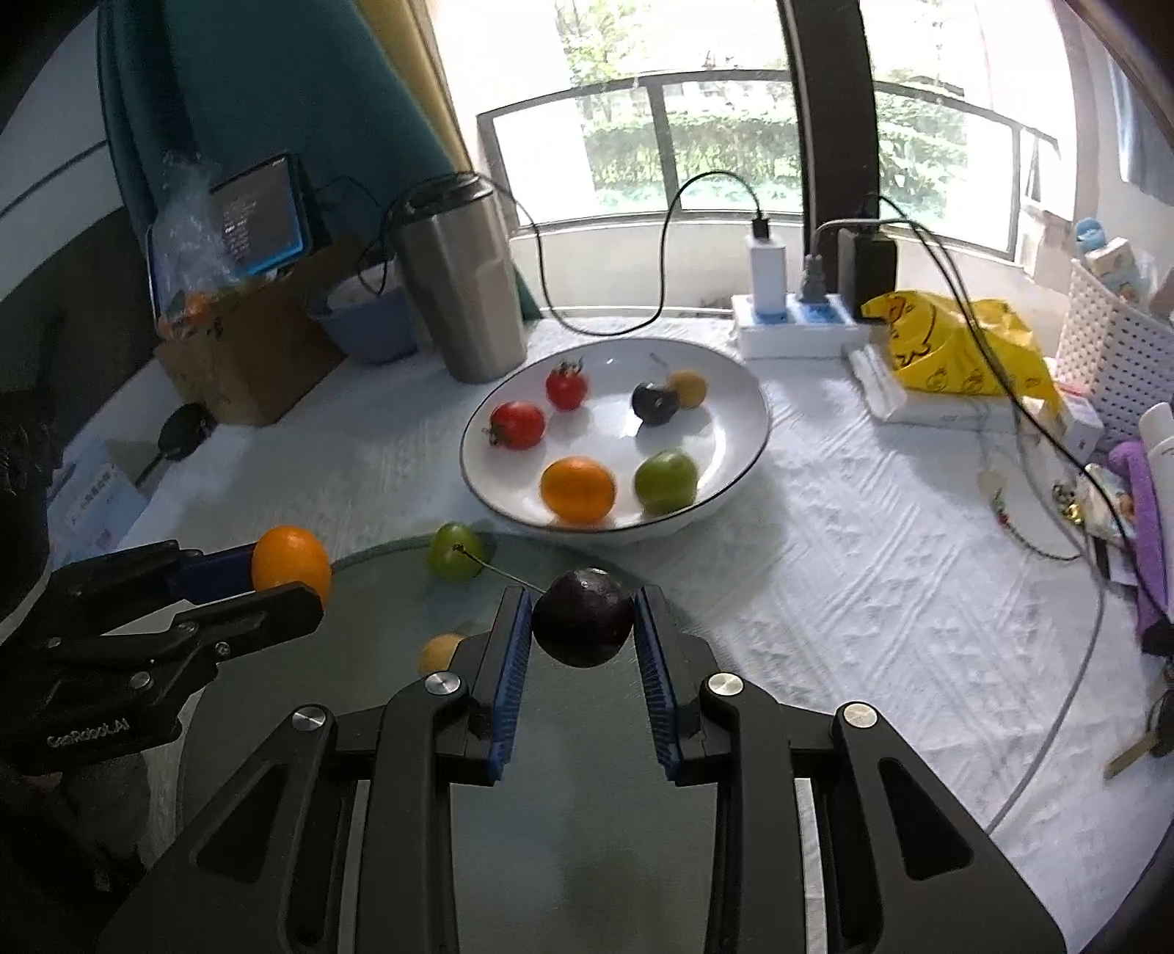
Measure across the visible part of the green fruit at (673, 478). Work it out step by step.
Physical size ≈ 3.1 cm
Endpoints: (635, 493), (697, 470)
Size in the image = √((697 - 635)² + (493 - 470)²) = 66 px
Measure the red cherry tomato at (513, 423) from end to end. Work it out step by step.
Physical size ≈ 3.3 cm
Endpoints: (491, 417), (543, 432)
Size in the image = √((543 - 491)² + (432 - 417)²) = 54 px
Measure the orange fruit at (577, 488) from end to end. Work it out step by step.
Physical size ≈ 3.6 cm
Endpoints: (550, 465), (606, 513)
Size in the image = √((606 - 550)² + (513 - 465)²) = 74 px
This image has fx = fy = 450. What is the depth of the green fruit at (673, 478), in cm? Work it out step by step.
Distance = focal length × physical size / size in the image = 450 × 3.1 / 66 = 21.1 cm
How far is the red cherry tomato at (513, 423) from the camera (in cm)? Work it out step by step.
Distance = focal length × physical size / size in the image = 450 × 3.3 / 54 = 27.5 cm
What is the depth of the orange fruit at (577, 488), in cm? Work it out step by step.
Distance = focal length × physical size / size in the image = 450 × 3.6 / 74 = 21.9 cm
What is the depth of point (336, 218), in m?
0.46
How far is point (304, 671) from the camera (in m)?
0.19
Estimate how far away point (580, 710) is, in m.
0.16
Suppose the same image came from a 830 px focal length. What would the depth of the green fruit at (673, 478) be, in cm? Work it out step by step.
Distance = focal length × physical size / size in the image = 830 × 3.1 / 66 = 39.0 cm
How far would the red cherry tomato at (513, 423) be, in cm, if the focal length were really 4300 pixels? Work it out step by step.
Distance = focal length × physical size / size in the image = 4300 × 3.3 / 54 = 262.8 cm
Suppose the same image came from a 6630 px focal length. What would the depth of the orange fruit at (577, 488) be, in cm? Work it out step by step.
Distance = focal length × physical size / size in the image = 6630 × 3.6 / 74 = 322.5 cm
